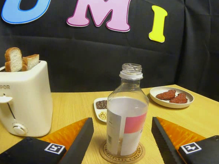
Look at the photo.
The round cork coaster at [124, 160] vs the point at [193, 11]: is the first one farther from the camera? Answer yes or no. no
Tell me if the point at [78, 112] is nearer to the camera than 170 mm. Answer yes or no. no
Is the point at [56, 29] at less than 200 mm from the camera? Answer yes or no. no
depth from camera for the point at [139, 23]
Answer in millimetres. roughly 625 mm
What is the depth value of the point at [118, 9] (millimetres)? roughly 536 mm
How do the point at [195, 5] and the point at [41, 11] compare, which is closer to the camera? the point at [41, 11]
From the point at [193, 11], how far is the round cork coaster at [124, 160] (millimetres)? roughly 1324 mm
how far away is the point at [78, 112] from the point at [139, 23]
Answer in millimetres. roughly 637 mm
